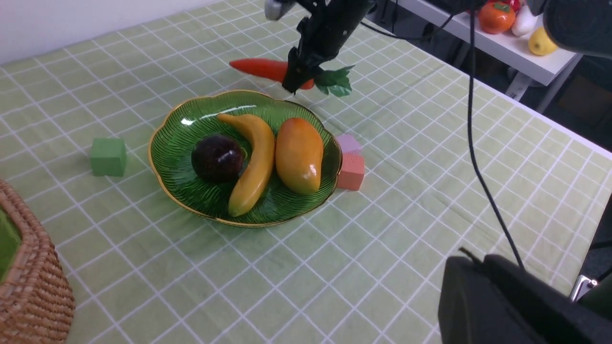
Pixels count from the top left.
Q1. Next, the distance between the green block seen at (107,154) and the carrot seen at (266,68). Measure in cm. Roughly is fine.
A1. I get 27 cm.

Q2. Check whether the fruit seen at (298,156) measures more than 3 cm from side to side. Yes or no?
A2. yes

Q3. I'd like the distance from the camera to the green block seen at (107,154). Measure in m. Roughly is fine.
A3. Roughly 0.51 m.

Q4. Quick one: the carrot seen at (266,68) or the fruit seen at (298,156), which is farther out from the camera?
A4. The carrot, it's more distant.

